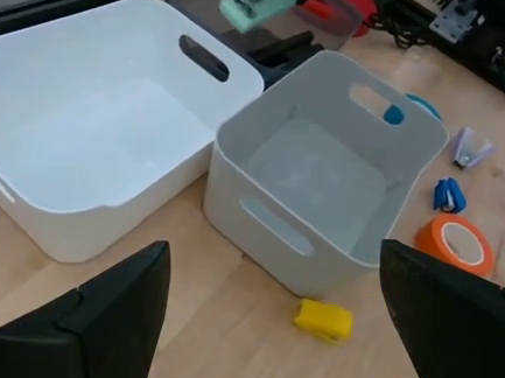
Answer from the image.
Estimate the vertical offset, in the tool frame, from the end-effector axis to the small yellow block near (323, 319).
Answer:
119 mm down
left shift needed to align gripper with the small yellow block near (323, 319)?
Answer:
no
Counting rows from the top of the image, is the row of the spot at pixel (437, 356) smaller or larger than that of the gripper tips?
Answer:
larger
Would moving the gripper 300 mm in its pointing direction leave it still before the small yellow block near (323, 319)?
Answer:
no
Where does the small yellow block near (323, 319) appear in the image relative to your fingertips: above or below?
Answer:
below
